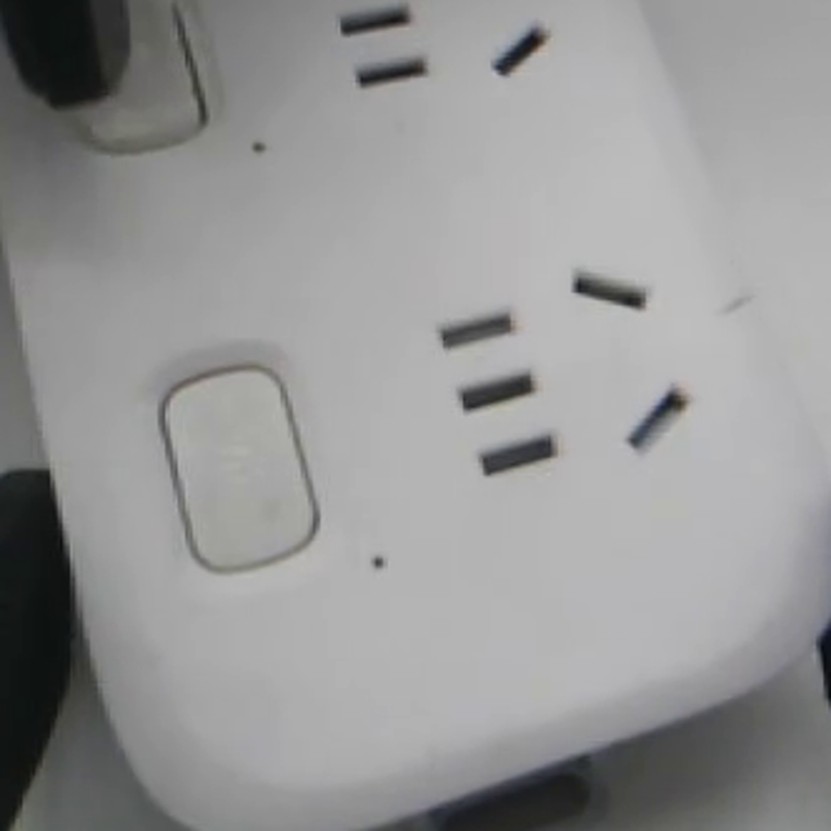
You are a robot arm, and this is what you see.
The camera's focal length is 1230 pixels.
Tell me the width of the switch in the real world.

around 1.0cm

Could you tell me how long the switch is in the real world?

around 1.6cm

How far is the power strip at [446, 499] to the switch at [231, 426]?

around 1.9cm

